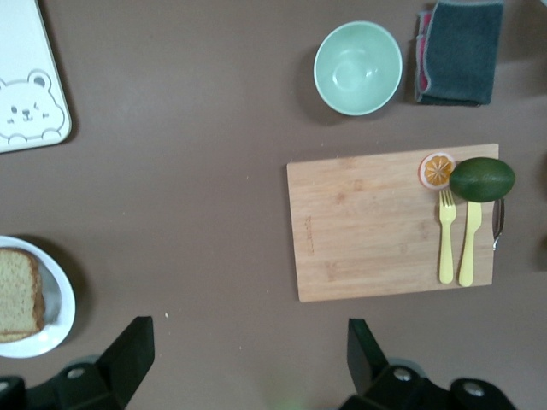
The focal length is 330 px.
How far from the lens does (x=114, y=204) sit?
0.546 meters

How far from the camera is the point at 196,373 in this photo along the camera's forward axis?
615 mm

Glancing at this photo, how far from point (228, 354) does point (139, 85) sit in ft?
1.590

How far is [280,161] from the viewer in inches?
20.69

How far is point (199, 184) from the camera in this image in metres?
0.536

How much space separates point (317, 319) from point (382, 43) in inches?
17.64

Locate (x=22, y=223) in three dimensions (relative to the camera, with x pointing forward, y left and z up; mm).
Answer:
(556, 429, -29)

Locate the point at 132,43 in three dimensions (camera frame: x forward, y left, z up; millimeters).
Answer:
(491, 214, 244)

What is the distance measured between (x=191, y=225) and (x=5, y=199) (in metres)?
0.315

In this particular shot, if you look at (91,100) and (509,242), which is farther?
(509,242)

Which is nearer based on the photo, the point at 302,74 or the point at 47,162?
the point at 302,74

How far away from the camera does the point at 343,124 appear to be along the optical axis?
512mm

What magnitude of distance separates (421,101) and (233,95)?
0.929 feet

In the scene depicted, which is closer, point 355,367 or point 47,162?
point 355,367

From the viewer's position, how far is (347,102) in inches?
18.99

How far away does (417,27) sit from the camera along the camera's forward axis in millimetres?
480

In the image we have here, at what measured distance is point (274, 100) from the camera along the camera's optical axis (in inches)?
19.90
